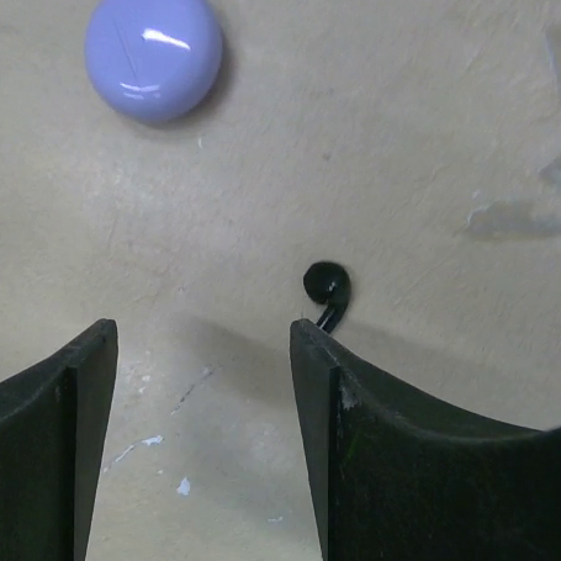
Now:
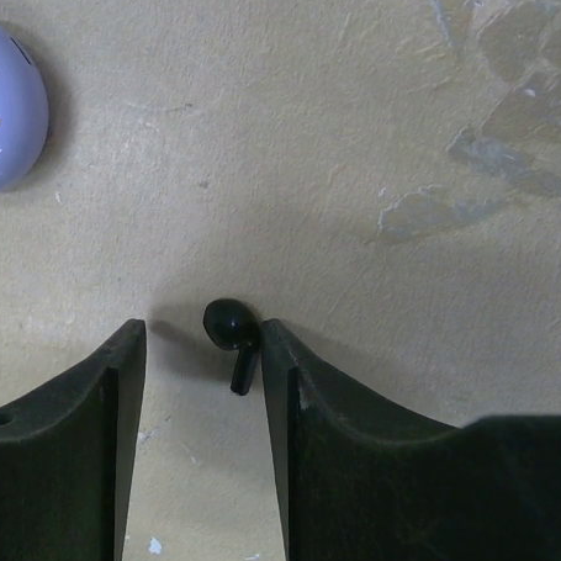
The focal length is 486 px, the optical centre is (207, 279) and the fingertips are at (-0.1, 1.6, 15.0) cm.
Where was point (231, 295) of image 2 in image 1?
[323, 256]
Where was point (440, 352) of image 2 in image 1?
[500, 346]
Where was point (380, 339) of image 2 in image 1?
[447, 323]
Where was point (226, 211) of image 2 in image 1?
[339, 182]
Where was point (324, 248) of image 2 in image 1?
[415, 232]
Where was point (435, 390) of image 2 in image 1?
[489, 383]
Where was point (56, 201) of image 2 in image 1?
[197, 145]
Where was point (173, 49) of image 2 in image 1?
[330, 46]
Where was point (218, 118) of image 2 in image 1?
[352, 107]
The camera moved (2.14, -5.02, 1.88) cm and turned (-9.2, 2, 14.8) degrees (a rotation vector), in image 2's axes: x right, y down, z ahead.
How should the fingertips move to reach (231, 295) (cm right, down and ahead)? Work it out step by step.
Same point in image 1: (323, 256)
Lens distortion: small
Without the rotation = (323, 256) rotated by (9.2, -2, -14.8) degrees = (288, 150)
Shift in y = 150 - 295 = -145 px
Pixels from centre = 150 - 279 = -129 px
Depth = (focal length * move down - pixels from centre * move ahead) / shift = (486 * (-5.02) - (-129) * 1.88) / (-145) = (-2439.72 - (-242.52)) / (-145) = -2197.2 / (-145) = 15.2 cm
Right of the camera = (x - centre x) * depth / focal length = (231 - 207) * 15.2 / 486 = 0.8 cm
Down from the camera = (y - centre y) * depth / focal length = (295 - 279) * 15.2 / 486 = 0.5 cm
Offset = (right, down, depth) - fingertips = (0.8, 0.5, 15.2) - (-0.1, 1.6, 15.0) = (0.9, -1.1, 0.2) cm
Is that point where the fingertips would close? maybe
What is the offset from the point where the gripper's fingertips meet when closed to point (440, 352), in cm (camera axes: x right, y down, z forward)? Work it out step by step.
Same point in image 1: (500, 346)
Lens distortion: small
Without the rotation = (500, 346) rotated by (9.2, -2, -14.8) degrees = (476, 194)
Shift in y = 194 - 352 = -158 px
Pixels from centre = 194 - 279 = -85 px
Depth = (focal length * move down - pixels from centre * move ahead) / shift = (486 * (-5.02) - (-85) * 1.88) / (-158) = (-2439.72 - (-159.8)) / (-158) = -2279.92 / (-158) = 14.4 cm
Right of the camera = (x - centre x) * depth / focal length = (440 - 207) * 14.4 / 486 = 6.9 cm
Down from the camera = (y - centre y) * depth / focal length = (352 - 279) * 14.4 / 486 = 2.2 cm
Offset = (right, down, depth) - fingertips = (6.9, 2.2, 14.4) - (-0.1, 1.6, 15.0) = (7.0, 0.6, -0.6) cm
Is that point where the fingertips would close? no
